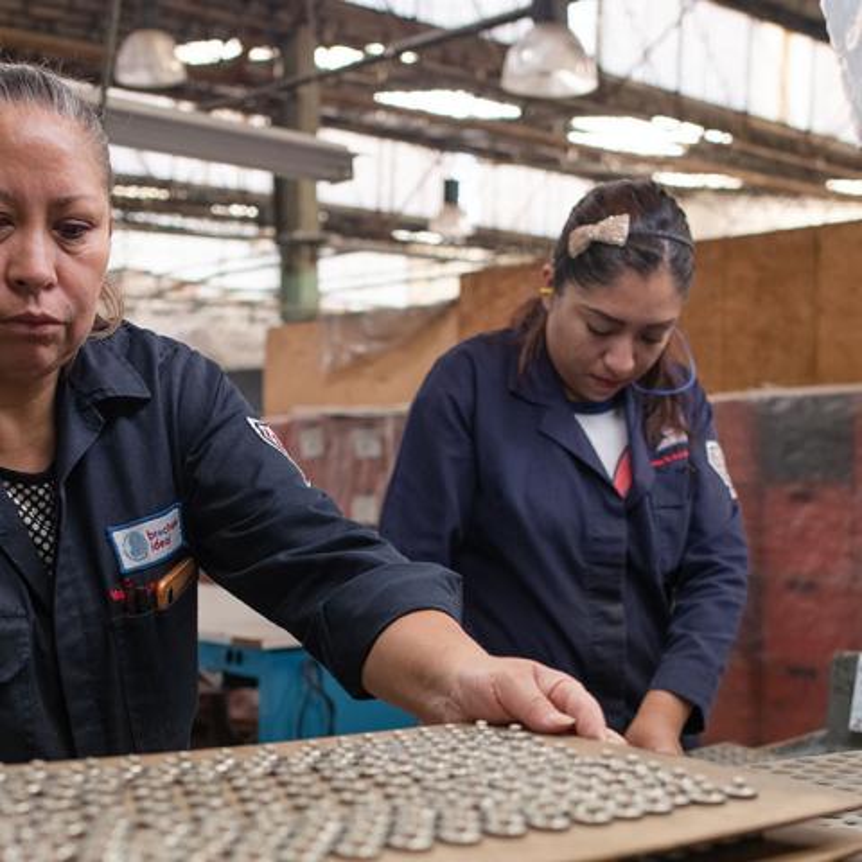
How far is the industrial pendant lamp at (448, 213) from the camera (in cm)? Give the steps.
Edges: (450, 177), (450, 241)
Actual size ≈ 36.7 cm
Size in the image = 241 - 177 = 64 px
Focal length ≈ 1310 px
Distance = focal length · actual size / size in the image = 1310 · 36.7 / 64 = 751.2 cm
